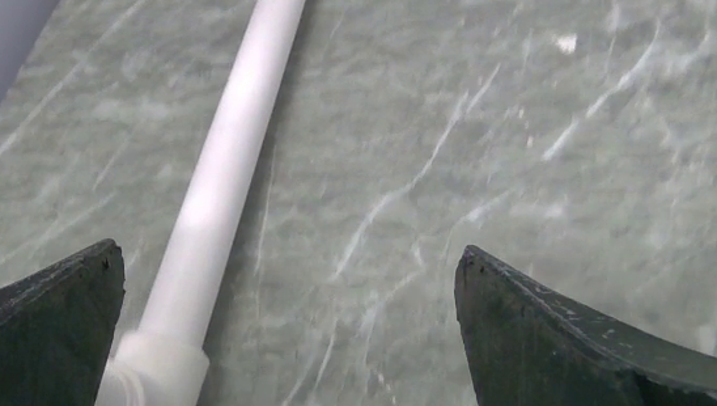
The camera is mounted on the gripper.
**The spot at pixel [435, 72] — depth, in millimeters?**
Maybe 282 millimeters.

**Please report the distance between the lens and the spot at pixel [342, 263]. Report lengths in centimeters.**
Looks like 23.4 centimeters.

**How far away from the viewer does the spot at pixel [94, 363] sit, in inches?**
4.9 inches or so.

